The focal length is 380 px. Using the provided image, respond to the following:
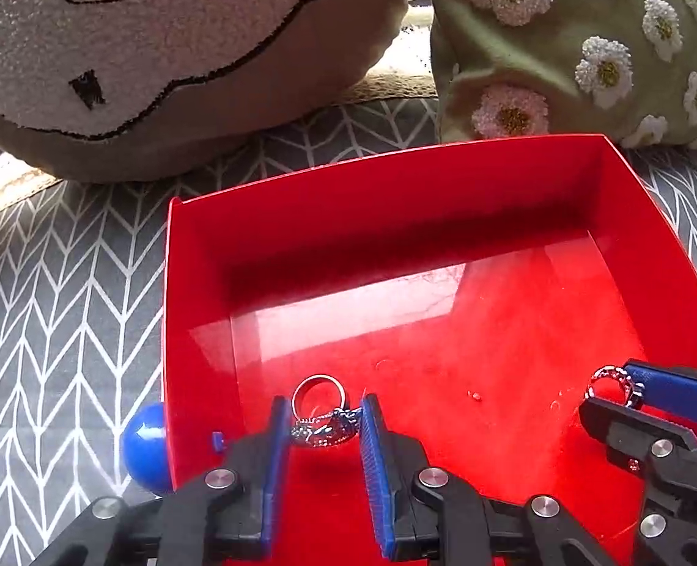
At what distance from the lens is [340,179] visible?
144 mm

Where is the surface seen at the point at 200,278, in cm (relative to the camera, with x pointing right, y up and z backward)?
(-5.8, 0.2, -14.0)

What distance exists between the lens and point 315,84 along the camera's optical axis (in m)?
0.21

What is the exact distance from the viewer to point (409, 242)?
0.18 meters

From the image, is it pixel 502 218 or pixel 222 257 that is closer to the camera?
pixel 222 257

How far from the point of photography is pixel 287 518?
124 millimetres

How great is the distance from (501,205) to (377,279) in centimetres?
7.4

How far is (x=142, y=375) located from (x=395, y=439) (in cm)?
12.9

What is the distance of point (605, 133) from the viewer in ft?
0.61

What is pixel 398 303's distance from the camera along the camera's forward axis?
16.6 centimetres

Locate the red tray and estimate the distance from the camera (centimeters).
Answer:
(198, 299), 13.2 centimeters

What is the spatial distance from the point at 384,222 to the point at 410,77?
0.537ft

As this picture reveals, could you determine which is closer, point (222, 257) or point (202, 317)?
point (202, 317)

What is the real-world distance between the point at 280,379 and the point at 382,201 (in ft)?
0.28

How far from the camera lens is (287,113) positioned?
21.7 centimetres

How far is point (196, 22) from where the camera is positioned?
0.460 ft

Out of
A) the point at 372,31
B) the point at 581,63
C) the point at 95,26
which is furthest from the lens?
the point at 372,31

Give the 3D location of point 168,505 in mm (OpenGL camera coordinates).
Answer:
(-36, -45, -60)
